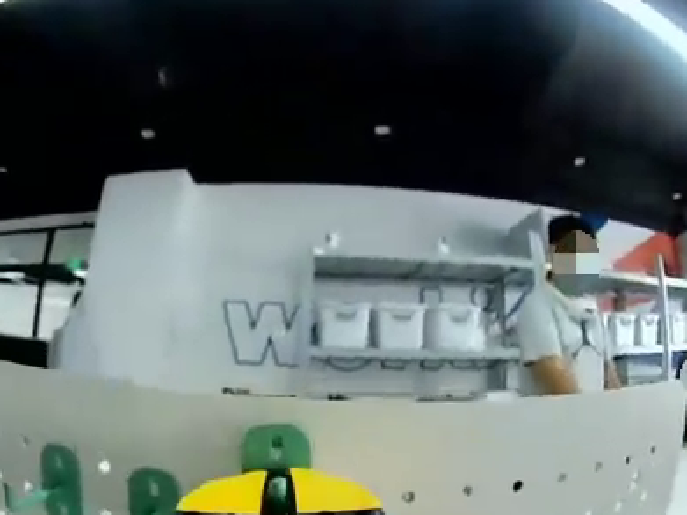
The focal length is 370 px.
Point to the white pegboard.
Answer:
(552, 478)

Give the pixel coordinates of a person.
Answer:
(559, 334)

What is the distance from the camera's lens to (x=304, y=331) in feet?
6.421

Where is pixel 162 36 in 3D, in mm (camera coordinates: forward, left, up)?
(1594, 904, 1246)

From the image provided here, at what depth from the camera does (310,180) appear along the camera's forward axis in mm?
2879

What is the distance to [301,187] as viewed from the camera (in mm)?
2918

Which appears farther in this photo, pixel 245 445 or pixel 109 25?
pixel 109 25

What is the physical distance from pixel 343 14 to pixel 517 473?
1968 millimetres

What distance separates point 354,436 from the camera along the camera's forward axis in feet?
0.431

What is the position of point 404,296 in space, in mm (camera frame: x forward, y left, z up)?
(2667, -448, -272)

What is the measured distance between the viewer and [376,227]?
9.364 feet

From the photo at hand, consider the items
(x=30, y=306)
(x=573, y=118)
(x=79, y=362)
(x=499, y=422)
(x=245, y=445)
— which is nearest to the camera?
(x=245, y=445)

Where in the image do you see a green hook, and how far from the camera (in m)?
[276,449], 0.117 m

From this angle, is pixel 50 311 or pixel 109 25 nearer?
pixel 109 25

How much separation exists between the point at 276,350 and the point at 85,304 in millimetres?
1433

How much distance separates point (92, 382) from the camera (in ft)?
0.419

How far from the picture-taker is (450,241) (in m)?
2.860

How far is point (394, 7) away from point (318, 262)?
1511 mm

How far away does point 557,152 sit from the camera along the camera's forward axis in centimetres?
248.7

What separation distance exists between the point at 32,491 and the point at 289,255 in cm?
265.1
